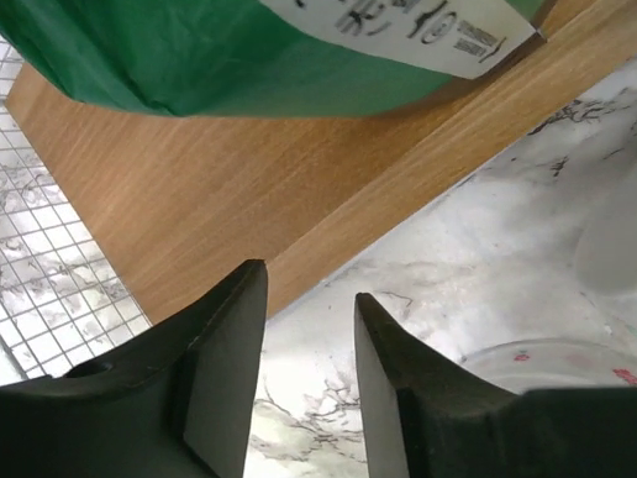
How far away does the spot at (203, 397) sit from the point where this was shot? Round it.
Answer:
about 0.08 m
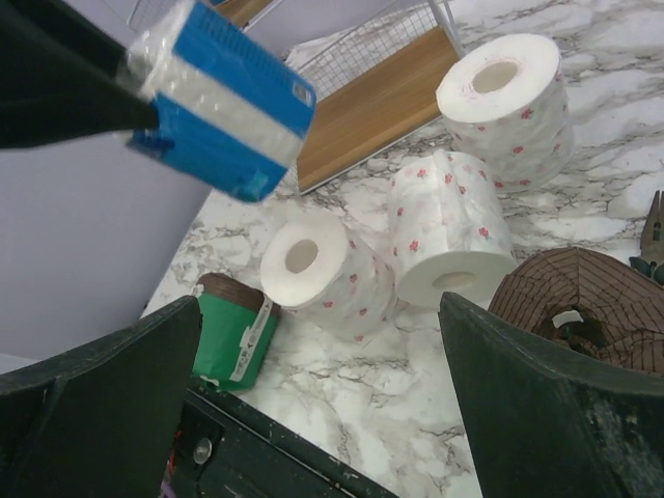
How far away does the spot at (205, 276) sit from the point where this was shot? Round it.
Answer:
about 0.51 m
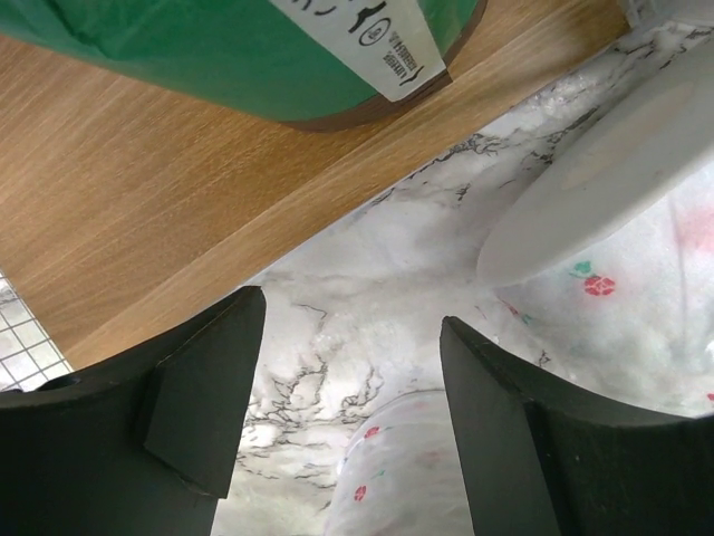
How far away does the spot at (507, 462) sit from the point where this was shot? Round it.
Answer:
about 0.08 m
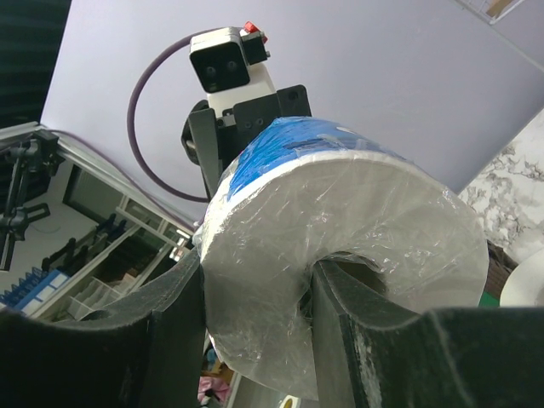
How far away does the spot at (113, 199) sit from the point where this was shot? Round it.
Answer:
about 2.84 m
